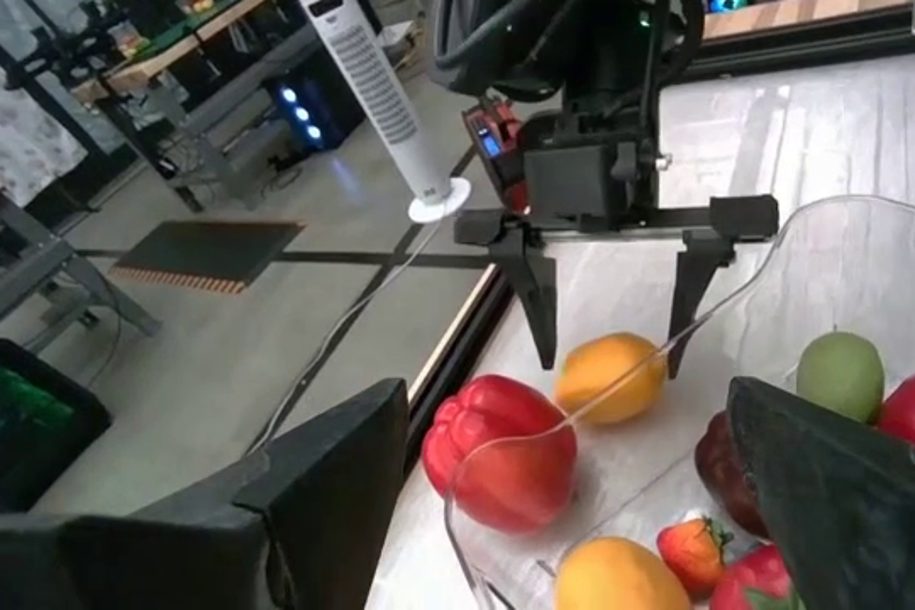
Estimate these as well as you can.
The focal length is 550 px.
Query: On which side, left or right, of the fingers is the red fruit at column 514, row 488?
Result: left
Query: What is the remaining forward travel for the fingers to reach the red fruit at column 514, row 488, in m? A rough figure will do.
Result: 0.14 metres
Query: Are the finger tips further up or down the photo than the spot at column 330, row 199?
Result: down
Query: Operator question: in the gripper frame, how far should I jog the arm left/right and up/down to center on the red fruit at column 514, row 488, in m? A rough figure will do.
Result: left by 0.01 metres, down by 0.13 metres
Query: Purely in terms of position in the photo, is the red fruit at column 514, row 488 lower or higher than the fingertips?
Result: lower
